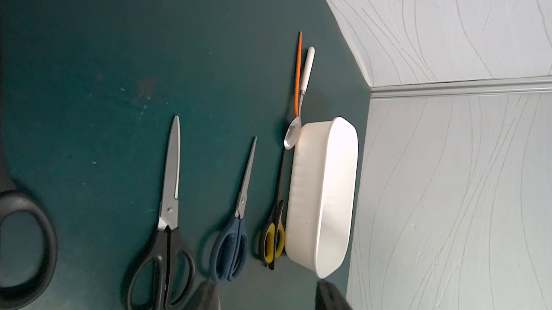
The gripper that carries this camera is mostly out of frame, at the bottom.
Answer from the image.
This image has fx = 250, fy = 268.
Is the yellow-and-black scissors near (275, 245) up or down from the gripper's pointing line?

down

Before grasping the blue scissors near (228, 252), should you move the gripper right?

no

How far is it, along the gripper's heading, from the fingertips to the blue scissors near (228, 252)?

0.149 m

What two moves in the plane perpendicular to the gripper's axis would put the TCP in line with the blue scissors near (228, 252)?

left: 0.047 m; down: 0.136 m

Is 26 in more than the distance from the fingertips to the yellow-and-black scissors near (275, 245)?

yes

